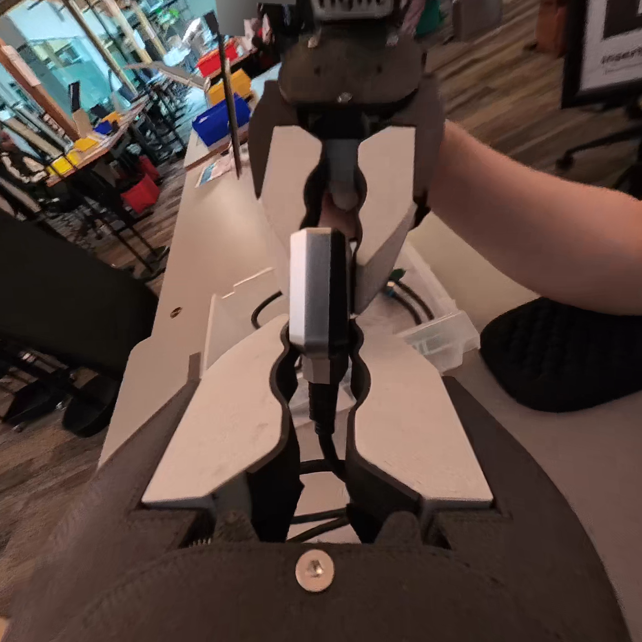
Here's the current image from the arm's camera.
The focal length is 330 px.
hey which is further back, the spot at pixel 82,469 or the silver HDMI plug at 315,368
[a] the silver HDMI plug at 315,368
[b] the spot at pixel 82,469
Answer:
b
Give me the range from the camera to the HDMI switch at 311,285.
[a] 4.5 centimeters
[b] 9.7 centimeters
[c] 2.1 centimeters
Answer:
b
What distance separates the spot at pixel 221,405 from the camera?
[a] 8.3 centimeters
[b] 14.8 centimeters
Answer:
a
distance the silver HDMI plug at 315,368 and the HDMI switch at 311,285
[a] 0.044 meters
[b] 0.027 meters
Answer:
b
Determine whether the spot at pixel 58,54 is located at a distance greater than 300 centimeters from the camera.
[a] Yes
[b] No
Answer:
a
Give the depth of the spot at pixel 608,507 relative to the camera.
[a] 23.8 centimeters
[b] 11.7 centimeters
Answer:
a
